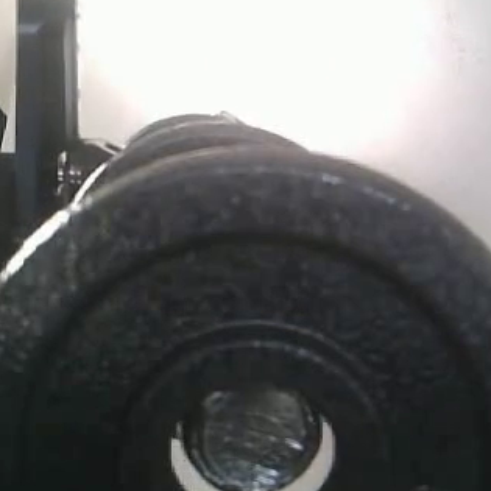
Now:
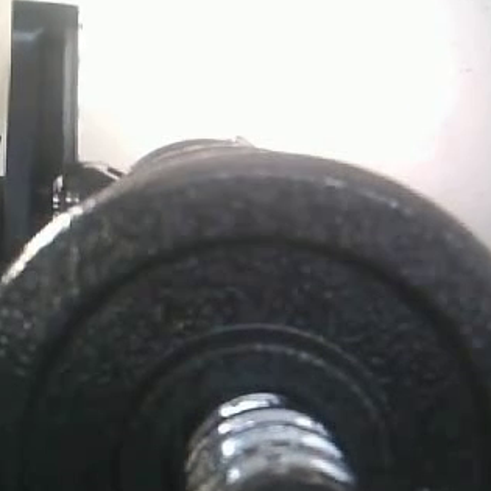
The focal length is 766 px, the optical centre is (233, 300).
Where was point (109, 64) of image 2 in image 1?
[103, 44]
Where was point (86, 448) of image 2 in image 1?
moved
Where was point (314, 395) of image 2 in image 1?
moved
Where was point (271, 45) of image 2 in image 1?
[253, 21]
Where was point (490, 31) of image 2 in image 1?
[445, 1]
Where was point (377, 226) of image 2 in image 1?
moved
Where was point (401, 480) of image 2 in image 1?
moved
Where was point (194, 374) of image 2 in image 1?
moved
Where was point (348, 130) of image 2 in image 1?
[322, 98]
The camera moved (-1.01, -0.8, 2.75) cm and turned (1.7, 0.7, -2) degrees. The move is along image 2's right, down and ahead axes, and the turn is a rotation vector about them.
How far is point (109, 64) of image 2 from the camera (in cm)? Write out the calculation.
Same point in image 1: (103, 44)
Lens distortion: small
Without the rotation = (103, 44) rotated by (-1.7, -0.7, 2) degrees = (103, 64)
Parallax in x = 103 - 109 = -6 px, too small to triangulate
Depth ≈ 68.8 cm
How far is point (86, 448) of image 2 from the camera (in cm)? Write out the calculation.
Same point in image 1: it moved, so can't triangulate
Depth ≈ 9.5 cm
